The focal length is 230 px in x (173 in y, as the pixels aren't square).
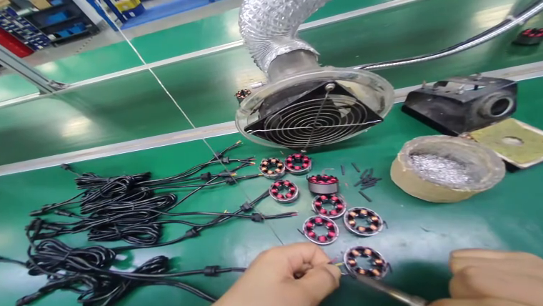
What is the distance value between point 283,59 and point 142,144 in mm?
340

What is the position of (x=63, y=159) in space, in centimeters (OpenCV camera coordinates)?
(-44.5, 2.0, 43.7)

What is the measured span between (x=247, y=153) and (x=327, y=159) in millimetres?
123

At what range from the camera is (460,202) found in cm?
28.1

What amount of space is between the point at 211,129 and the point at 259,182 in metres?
0.17

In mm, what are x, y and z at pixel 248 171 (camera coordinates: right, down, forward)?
(-37, 35, 346)

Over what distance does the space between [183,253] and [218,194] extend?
4.79 inches

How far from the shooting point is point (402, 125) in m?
0.36

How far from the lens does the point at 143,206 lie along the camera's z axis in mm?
323

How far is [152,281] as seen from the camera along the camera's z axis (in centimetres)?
26.5

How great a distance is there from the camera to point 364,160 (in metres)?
0.33

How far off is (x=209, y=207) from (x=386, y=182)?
23.6cm

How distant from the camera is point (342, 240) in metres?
0.28

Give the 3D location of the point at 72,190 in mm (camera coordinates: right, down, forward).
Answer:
(-374, 93, 390)

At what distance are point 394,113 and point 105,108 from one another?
2.715 feet

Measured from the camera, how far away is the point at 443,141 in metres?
0.28

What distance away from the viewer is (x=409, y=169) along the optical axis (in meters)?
0.26

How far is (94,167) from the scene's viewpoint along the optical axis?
1.368 ft
